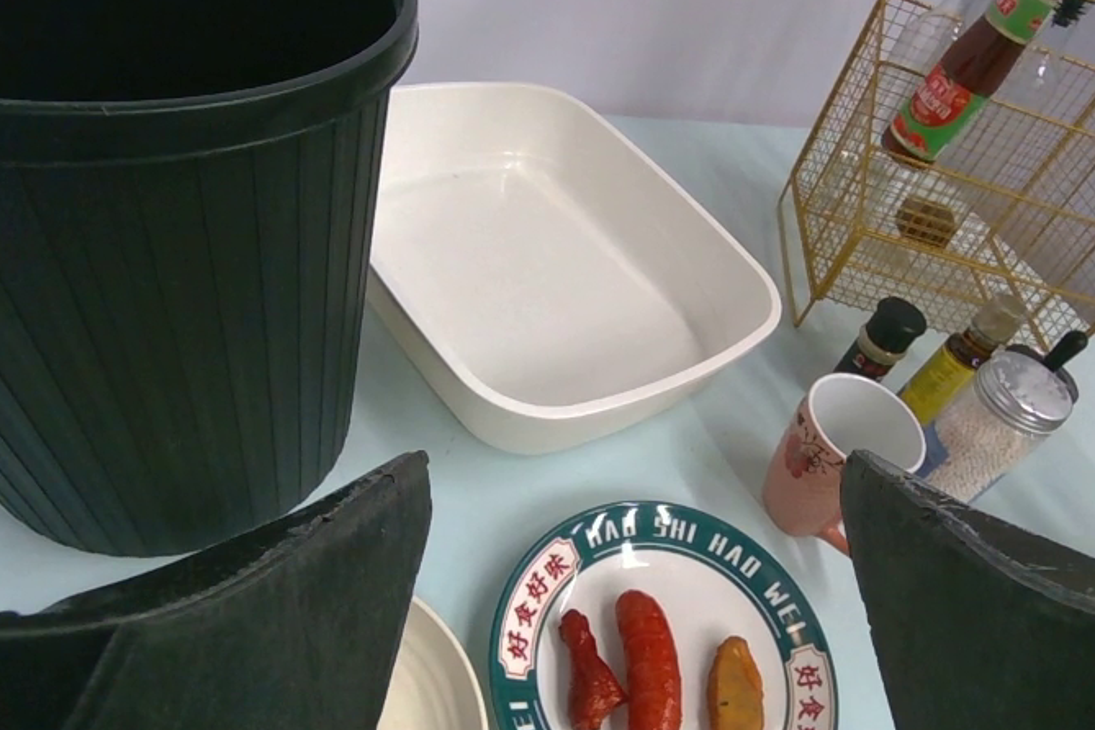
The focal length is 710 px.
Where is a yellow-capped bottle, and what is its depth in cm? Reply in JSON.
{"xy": [941, 377], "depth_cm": 53.5}
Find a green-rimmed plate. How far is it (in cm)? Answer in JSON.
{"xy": [648, 545], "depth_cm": 44.6}
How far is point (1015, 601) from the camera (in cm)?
8.0
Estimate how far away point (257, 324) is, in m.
0.277
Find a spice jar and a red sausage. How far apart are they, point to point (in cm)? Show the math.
Spice jar: pixel (1000, 418), depth ≈ 44.1 cm
Red sausage: pixel (648, 644), depth ≈ 38.3 cm
Offset across the image ≈ 25.2 cm
Depth offset = 44.1 − 38.3 = 5.8 cm
Distance = √(offset across the image² + depth offset²) = √(25.2² + 5.8²) = 25.9 cm
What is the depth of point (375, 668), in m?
0.119
